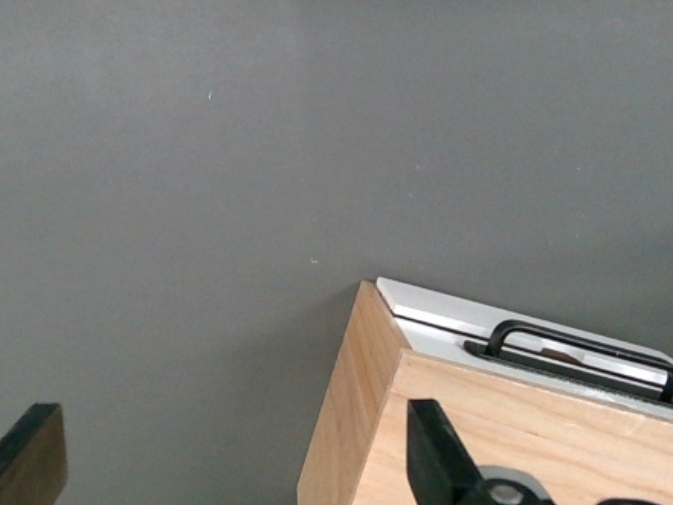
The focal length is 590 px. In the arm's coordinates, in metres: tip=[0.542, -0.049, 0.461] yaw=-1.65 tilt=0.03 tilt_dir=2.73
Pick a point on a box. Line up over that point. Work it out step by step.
Box: pixel (501, 455)
Where the gripper would land: (270, 223)
Offset right in the picture ≈ 0.174 m
Offset up in the picture ≈ -0.152 m
Picture right, in the arm's axes = (cos(yaw), sin(yaw)) = (cos(-1.65), sin(-1.65)) = (-0.079, -0.997)
Picture up, in the arm's axes = (-sin(yaw), cos(yaw)) = (0.997, -0.079)
Move = offset right × picture right + offset up × picture up = 0.174 × (-0.079, -0.997) + (-0.152) × (0.997, -0.079) = (-0.165, -0.161) m
Target = tip + move = (0.542, -0.049) + (-0.165, -0.161) = (0.377, -0.210) m
Length of the move = √((-0.165)² + (-0.161)²) = 0.231 m
Lined up before the move (within 0.02 m)? 0.231 ≥ 0.02, so no
